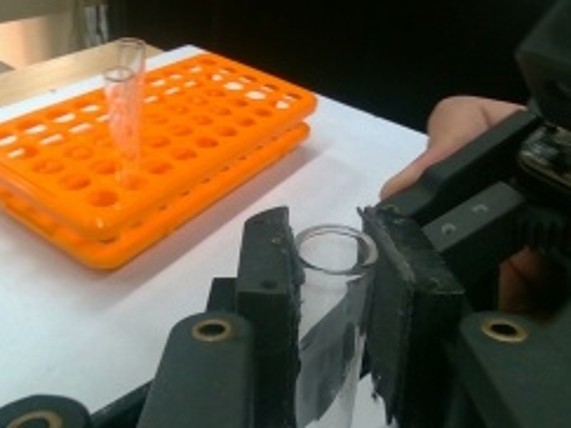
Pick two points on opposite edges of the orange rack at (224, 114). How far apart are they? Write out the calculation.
Real span ≈ 23.8 cm
Edge pixels: (7, 213), (313, 105)
Apparent span = √((313 − 7)² + (213 − 105)²) = 324 px
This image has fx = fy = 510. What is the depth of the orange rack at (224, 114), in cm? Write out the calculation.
Distance = focal length × real span / apparent span = 510 × 23.8 / 324 = 37.5 cm
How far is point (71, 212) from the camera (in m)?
0.271
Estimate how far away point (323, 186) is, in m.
0.409
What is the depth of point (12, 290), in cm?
28.5
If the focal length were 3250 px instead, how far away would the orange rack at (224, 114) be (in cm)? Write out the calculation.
Distance = focal length × real span / apparent span = 3250 × 23.8 / 324 = 238.7 cm
